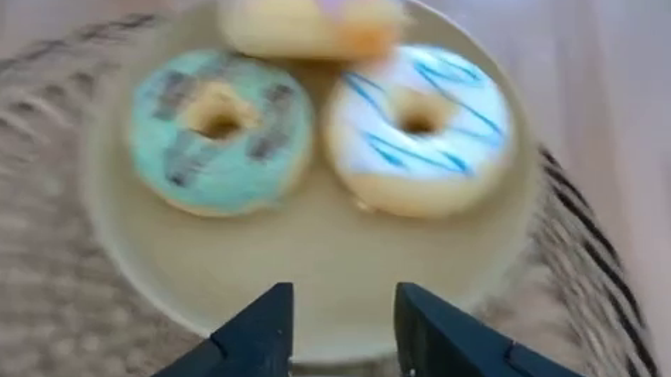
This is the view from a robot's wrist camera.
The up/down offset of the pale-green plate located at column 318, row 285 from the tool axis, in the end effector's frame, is 4 cm down.
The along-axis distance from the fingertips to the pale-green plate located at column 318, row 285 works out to 8 cm.
